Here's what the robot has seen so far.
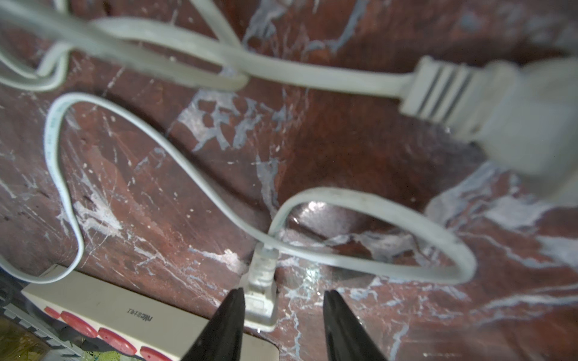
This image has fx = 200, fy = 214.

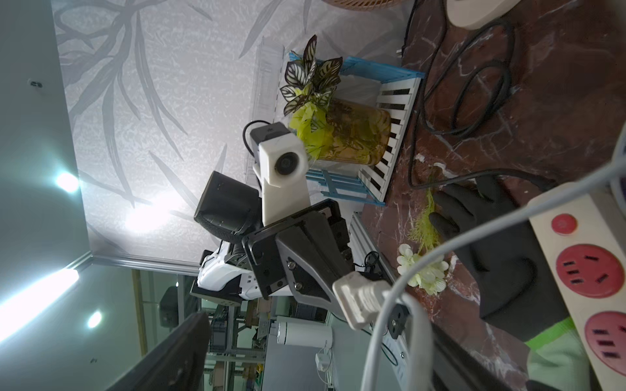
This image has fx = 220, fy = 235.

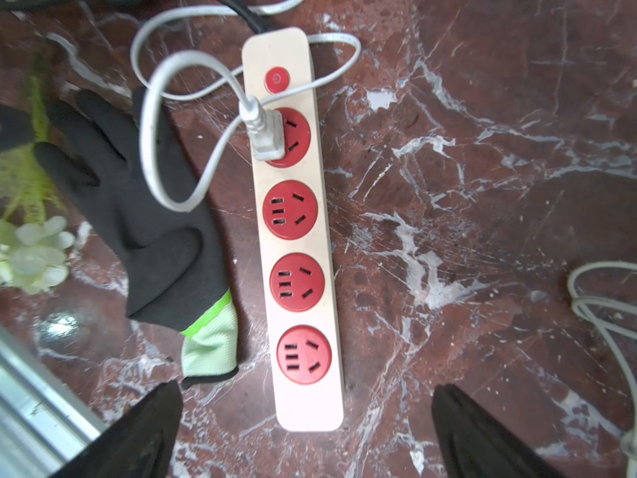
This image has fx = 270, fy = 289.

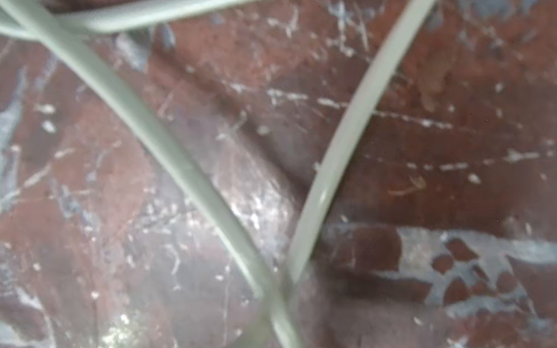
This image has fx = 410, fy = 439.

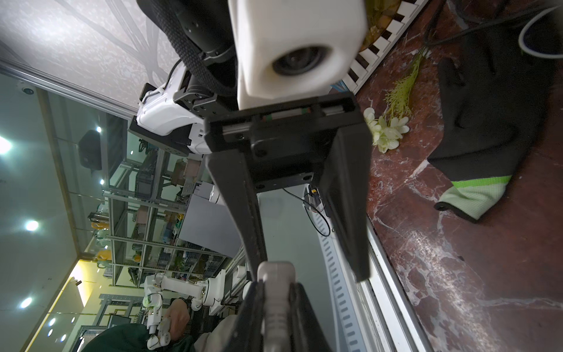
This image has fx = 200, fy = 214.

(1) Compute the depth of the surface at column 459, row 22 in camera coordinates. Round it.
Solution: Roughly 0.32 m from the viewpoint.
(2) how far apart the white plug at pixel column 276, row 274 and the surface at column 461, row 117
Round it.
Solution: Straight line: 0.33 m.
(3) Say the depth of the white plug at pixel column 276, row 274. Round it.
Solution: That's 0.09 m.
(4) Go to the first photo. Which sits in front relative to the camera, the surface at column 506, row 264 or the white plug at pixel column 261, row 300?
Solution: Looks like the surface at column 506, row 264.
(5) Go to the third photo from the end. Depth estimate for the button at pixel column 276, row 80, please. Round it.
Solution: The camera is 0.18 m from the button at pixel column 276, row 80.
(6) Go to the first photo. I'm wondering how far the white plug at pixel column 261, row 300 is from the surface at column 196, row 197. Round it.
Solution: Estimated: 0.06 m.
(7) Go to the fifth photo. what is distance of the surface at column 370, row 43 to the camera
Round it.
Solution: Roughly 0.47 m.
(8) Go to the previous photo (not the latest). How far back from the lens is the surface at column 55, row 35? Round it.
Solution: Depth: 0.09 m.
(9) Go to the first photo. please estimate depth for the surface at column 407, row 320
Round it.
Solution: Roughly 0.10 m.
